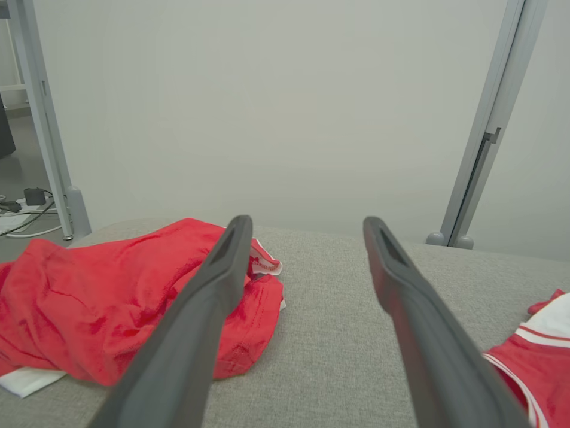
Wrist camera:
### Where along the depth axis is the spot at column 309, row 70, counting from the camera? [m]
0.591 metres or so.

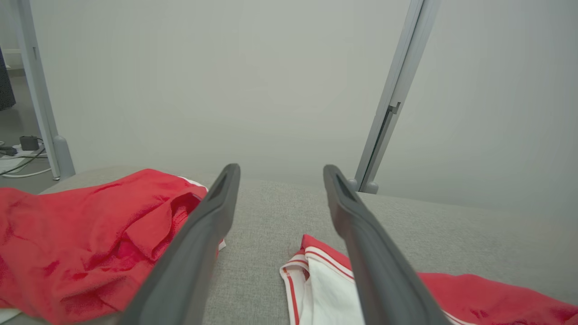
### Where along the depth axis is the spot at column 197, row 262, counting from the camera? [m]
0.065 metres or so.

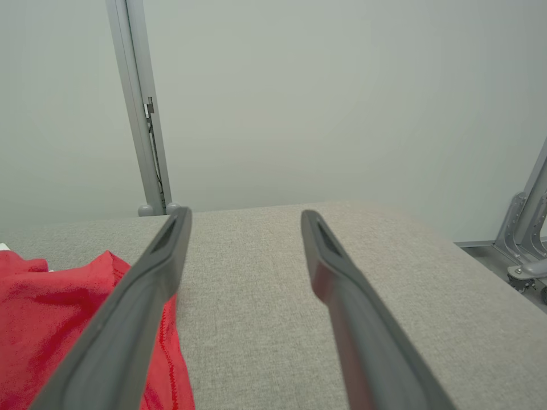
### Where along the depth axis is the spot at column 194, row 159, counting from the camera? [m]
0.648 metres or so.

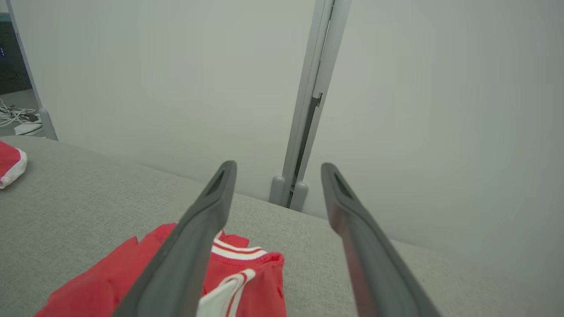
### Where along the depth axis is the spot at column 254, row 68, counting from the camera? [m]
0.521 metres or so.

